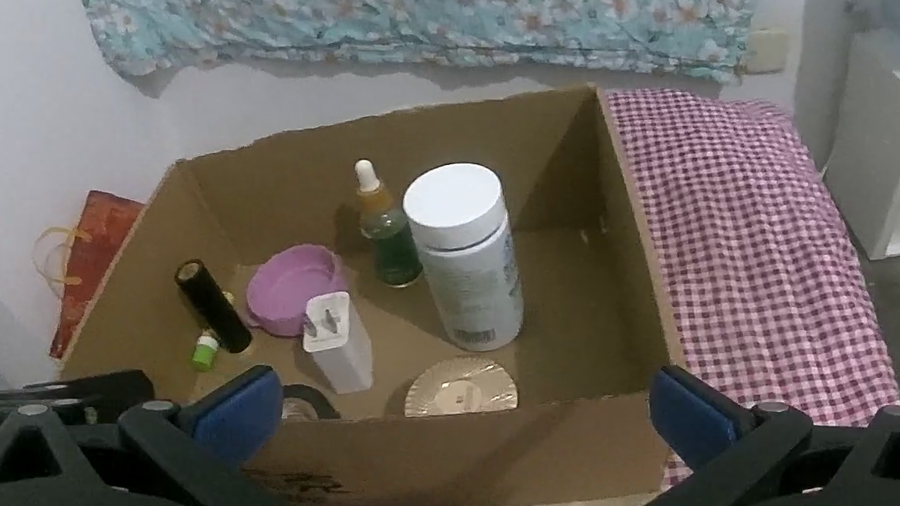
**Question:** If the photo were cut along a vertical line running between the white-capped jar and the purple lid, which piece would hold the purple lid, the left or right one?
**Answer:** left

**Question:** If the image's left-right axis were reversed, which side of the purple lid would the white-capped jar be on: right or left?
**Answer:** left

